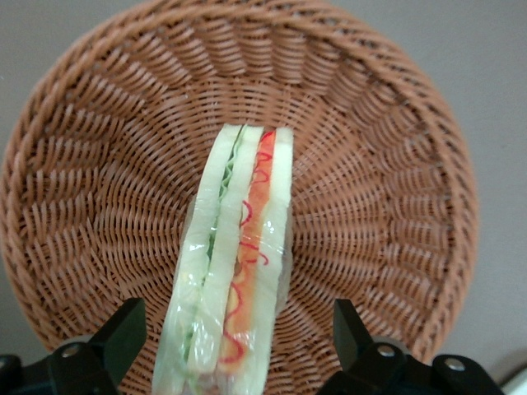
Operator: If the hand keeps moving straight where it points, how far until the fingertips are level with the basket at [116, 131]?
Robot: That'd be 0.076 m.
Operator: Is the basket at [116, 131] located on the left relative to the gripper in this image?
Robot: Yep
